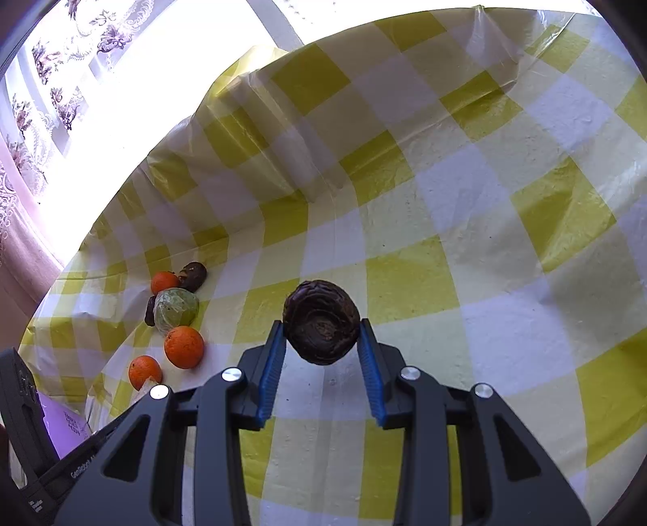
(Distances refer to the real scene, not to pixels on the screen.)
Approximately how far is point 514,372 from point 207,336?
0.238 meters

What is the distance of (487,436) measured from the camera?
4.5 cm

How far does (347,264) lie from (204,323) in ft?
0.510

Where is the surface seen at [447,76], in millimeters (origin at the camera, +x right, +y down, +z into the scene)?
(108, -165, 148)

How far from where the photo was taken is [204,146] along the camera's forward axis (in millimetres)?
221

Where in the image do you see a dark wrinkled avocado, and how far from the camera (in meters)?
(322, 322), 0.114 meters

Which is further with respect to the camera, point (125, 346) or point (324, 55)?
point (125, 346)

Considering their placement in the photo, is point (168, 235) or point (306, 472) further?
point (168, 235)

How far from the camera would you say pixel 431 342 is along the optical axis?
0.394 feet

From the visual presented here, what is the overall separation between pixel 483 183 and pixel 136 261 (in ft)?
1.539

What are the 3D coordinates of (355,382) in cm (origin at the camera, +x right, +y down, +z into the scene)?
(1.8, 6.3, 12.6)

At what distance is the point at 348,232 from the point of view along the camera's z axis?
209 mm

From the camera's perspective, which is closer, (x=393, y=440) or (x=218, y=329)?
(x=393, y=440)

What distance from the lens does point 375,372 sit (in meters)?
0.081

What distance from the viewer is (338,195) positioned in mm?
237

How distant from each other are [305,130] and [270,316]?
6.86 inches

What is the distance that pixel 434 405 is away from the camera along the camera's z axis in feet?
0.200

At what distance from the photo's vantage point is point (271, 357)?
0.305 ft

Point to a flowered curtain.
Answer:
(49, 81)
